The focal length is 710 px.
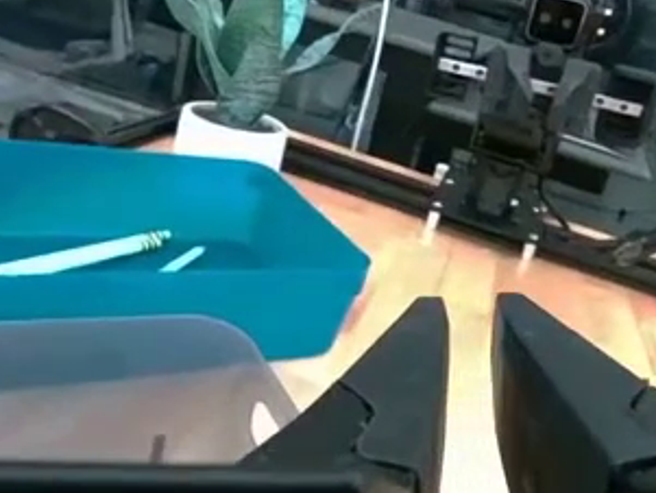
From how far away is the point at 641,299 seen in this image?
69.6 centimetres

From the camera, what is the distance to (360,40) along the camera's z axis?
3.571 feet

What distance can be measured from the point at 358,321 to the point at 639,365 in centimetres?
23.9

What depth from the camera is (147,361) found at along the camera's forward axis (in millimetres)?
310

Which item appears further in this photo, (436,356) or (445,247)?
(445,247)

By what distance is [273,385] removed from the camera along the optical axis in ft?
0.942

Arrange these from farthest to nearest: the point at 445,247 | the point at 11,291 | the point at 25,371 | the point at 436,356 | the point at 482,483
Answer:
the point at 445,247, the point at 482,483, the point at 11,291, the point at 25,371, the point at 436,356

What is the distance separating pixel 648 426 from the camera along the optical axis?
63mm

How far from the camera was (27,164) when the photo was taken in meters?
0.501

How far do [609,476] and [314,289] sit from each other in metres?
0.368

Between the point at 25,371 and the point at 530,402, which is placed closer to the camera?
the point at 530,402

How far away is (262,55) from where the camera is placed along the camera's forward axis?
0.592 metres

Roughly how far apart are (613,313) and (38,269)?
0.489 meters

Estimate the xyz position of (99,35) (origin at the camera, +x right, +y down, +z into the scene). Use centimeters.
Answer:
(-93.9, -87.6, 300.0)

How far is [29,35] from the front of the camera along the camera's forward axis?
3047 millimetres

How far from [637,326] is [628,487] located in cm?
62.6

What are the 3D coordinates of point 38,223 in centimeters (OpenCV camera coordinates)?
(-20.1, -1.7, 51.9)

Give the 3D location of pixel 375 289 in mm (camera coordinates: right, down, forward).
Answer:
(41, 34, 576)

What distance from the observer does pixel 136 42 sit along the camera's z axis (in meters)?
2.970

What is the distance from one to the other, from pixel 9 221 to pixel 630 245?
58.4 centimetres

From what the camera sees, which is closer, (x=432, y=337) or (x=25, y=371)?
(x=432, y=337)

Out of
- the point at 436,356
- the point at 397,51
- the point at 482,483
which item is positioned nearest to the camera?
the point at 436,356

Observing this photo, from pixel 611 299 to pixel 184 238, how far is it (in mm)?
411
